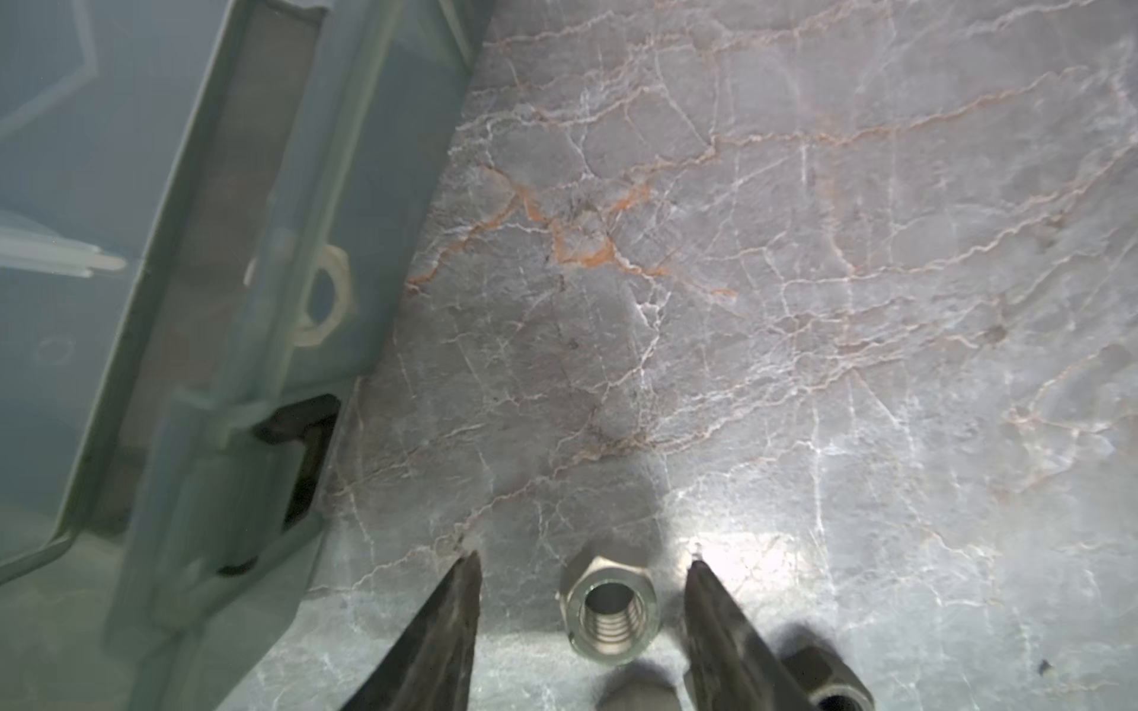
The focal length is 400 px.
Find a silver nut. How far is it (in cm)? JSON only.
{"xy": [610, 611], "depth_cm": 11.0}
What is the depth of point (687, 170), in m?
0.107
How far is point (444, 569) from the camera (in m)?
0.109
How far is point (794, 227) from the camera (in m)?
0.108
